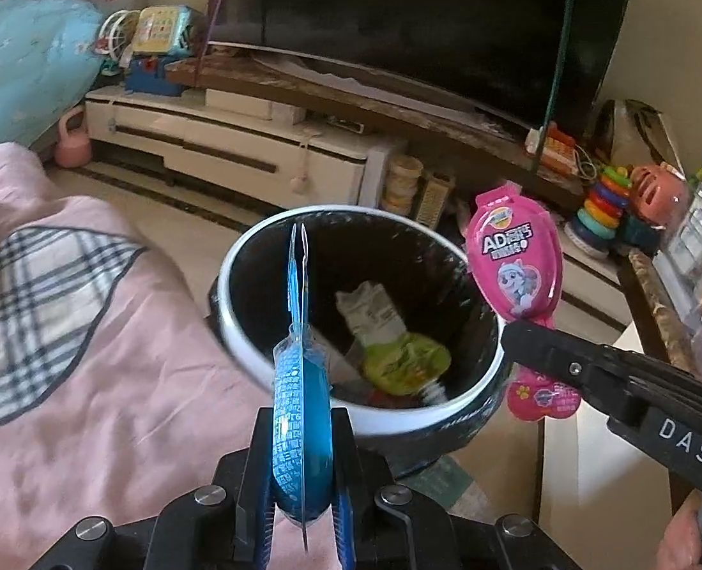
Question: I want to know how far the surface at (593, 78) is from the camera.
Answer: 0.792 m.

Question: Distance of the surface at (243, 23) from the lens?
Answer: 1.084 m.

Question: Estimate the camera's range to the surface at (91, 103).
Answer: 1.169 m.

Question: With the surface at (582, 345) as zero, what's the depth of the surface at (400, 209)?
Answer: 0.957 m.

